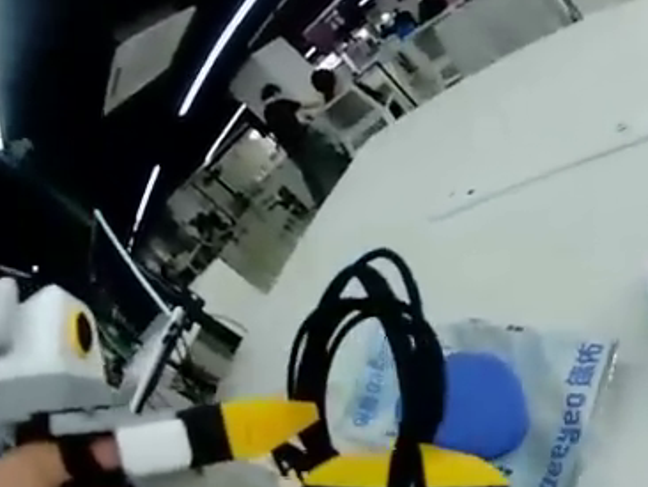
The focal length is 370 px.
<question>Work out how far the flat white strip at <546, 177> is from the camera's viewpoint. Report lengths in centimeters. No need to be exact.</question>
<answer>33</answer>
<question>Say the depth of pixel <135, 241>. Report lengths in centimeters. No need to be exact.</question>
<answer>547</answer>
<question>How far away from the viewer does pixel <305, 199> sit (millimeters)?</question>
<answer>4647</answer>
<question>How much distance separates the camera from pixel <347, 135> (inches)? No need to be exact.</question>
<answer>114</answer>
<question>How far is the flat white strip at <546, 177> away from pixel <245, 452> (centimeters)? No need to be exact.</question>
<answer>36</answer>
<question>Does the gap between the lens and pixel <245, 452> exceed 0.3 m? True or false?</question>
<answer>False</answer>
